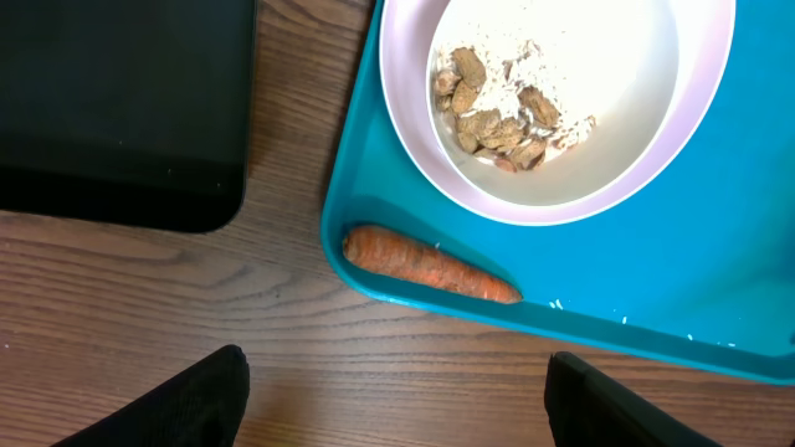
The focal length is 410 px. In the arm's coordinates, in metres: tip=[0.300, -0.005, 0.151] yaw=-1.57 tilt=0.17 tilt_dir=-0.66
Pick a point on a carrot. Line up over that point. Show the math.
Carrot: pixel (381, 252)
Going straight down, the gripper lands at: (369, 198)
Offset right in the image ≈ 0.006 m
Offset up in the image ≈ -0.025 m
Image right, in the arm's axes = (cos(yaw), sin(yaw)) = (cos(-1.57), sin(-1.57)) = (0.001, -1.000)
Image up, in the arm's axes = (-sin(yaw), cos(yaw)) = (1.000, 0.001)
Move = offset right × image right + offset up × image up = 0.006 × (0.001, -1.000) + (-0.025) × (1.000, 0.001) = (-0.025, -0.006) m
New position = tip + move = (0.300, -0.005) + (-0.025, -0.006) = (0.275, -0.011) m
Distance to move = √((-0.025)² + (-0.006)²) = 0.026 m
Lined up to begin with (within 0.02 m)? 0.026 ≥ 0.02, so no
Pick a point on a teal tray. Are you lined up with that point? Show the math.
Teal tray: pixel (677, 262)
Going straight down, the gripper lands at: (369, 198)
Offset right in the image ≈ 0.216 m
Offset up in the image ≈ -0.050 m
Image right, in the arm's axes = (cos(yaw), sin(yaw)) = (cos(-1.57), sin(-1.57)) = (0.001, -1.000)
Image up, in the arm's axes = (-sin(yaw), cos(yaw)) = (1.000, 0.001)
Move = offset right × image right + offset up × image up = 0.216 × (0.001, -1.000) + (-0.050) × (1.000, 0.001) = (-0.050, -0.216) m
New position = tip + move = (0.300, -0.005) + (-0.050, -0.216) = (0.250, -0.221) m
Distance to move = √((-0.050)² + (-0.216)²) = 0.222 m
Lined up (within 0.02 m)? 0.222 ≥ 0.02, so no
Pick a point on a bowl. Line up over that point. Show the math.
Bowl: pixel (699, 20)
Going straight down, the gripper lands at: (369, 198)
Offset right in the image ≈ 0.176 m
Offset up in the image ≈ 0.101 m
Image right, in the arm's axes = (cos(yaw), sin(yaw)) = (cos(-1.57), sin(-1.57)) = (0.001, -1.000)
Image up, in the arm's axes = (-sin(yaw), cos(yaw)) = (1.000, 0.001)
Move = offset right × image right + offset up × image up = 0.176 × (0.001, -1.000) + 0.101 × (1.000, 0.001) = (0.101, -0.176) m
New position = tip + move = (0.300, -0.005) + (0.101, -0.176) = (0.401, -0.181) m
Distance to move = √(0.101² + (-0.176)²) = 0.203 m
Lined up to begin with (within 0.02 m)? 0.203 ≥ 0.02, so no
